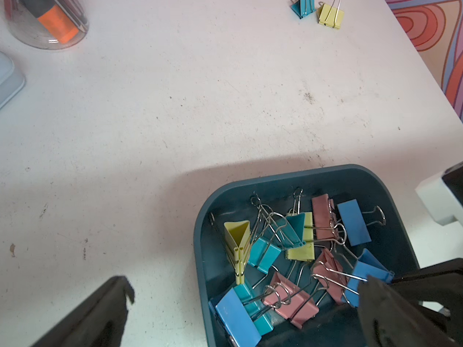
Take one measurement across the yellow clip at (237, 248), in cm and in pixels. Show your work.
True span ≈ 5.7 cm
Edge pixels: (236, 222), (240, 284)
Apparent span = √((240 - 236)² + (284 - 222)²) = 62 px
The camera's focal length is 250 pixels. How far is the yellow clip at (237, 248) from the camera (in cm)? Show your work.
Depth = focal length · true span / apparent span = 250 · 5.7 / 62 = 23.0 cm
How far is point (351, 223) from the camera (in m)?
0.32
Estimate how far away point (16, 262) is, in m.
0.21
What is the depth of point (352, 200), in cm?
32.6
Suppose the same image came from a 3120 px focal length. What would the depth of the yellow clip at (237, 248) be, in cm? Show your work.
Depth = focal length · true span / apparent span = 3120 · 5.7 / 62 = 286.8 cm
